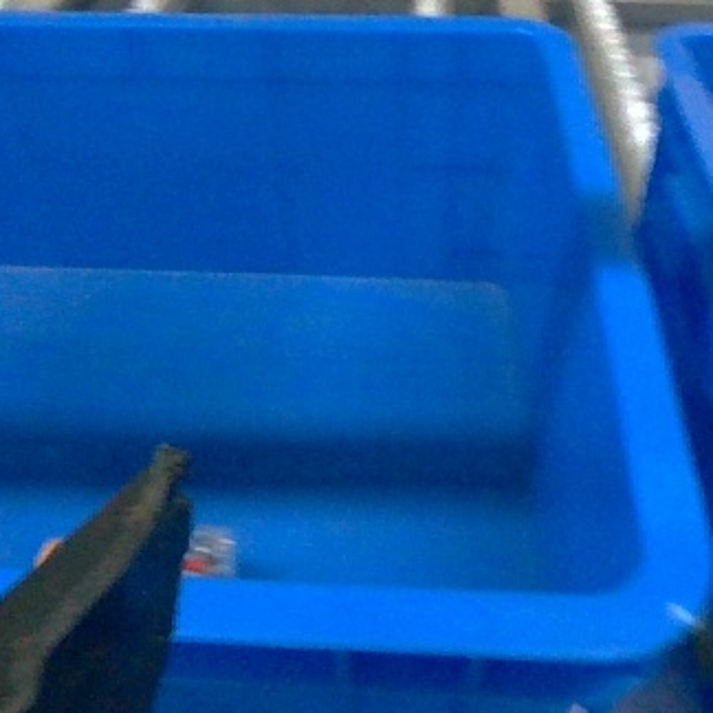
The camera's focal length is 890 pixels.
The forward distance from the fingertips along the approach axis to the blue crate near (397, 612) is 4.9 cm.
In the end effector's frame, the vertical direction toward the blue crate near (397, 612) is down.
